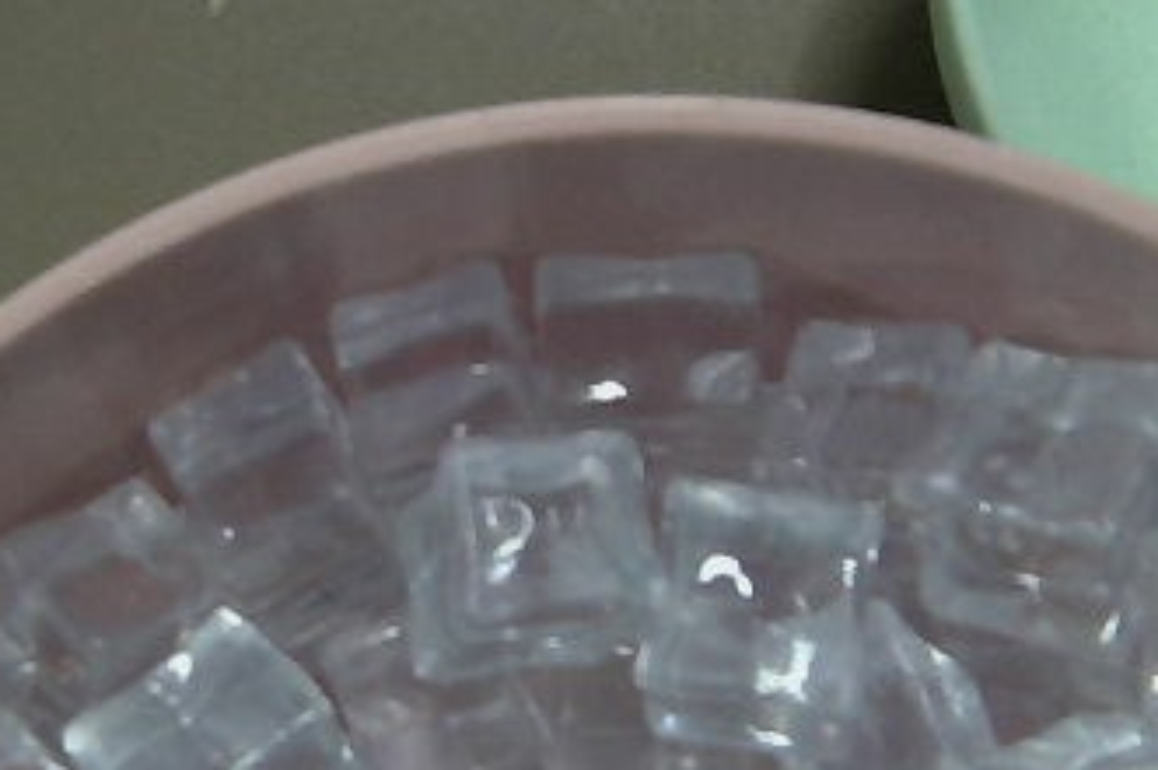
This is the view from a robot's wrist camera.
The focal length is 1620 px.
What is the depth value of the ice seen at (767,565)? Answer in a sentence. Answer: Measured from the camera, the ice seen at (767,565) is 173 millimetres away.
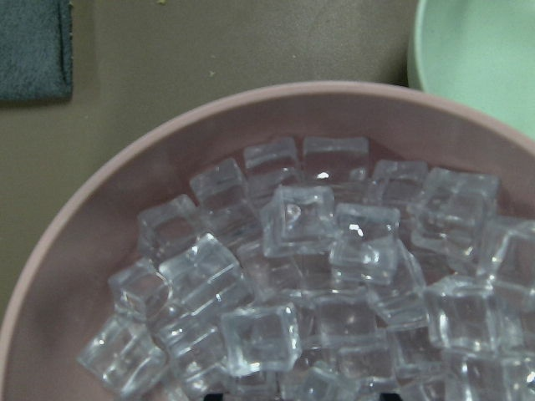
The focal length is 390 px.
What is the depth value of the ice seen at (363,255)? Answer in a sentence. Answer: Measured from the camera, the ice seen at (363,255) is 145 millimetres away.
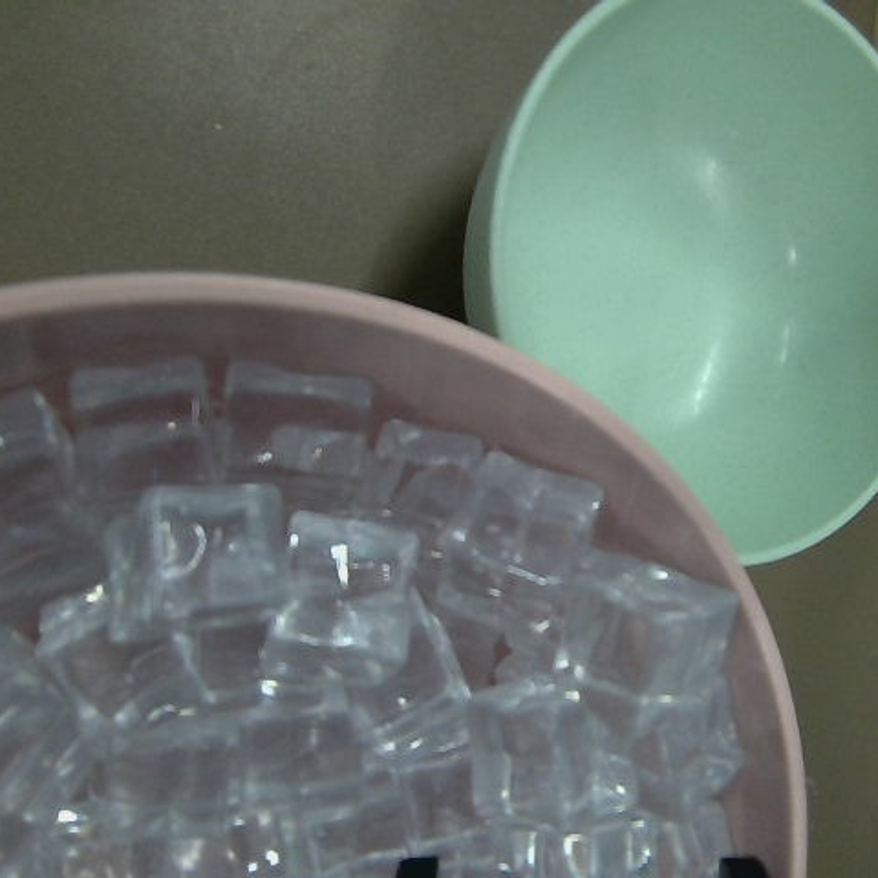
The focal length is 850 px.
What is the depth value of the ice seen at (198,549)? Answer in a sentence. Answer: Measured from the camera, the ice seen at (198,549) is 138 millimetres away.
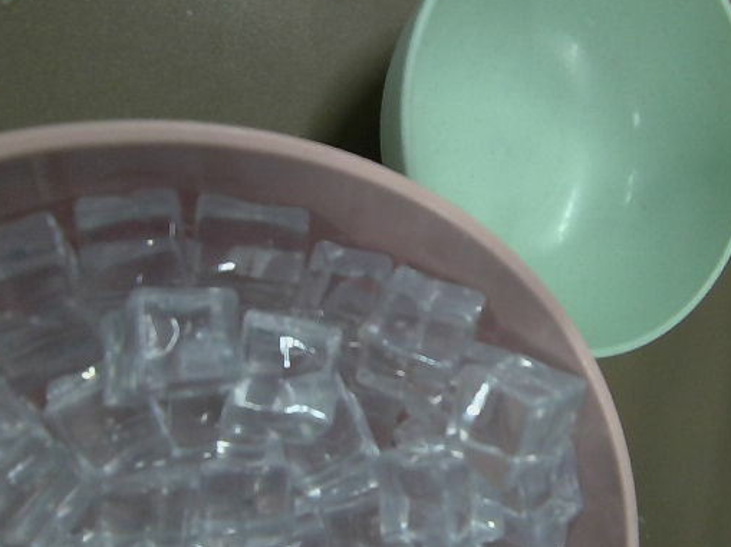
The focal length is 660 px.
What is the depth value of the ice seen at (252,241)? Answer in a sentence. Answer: Measured from the camera, the ice seen at (252,241) is 147 millimetres away.
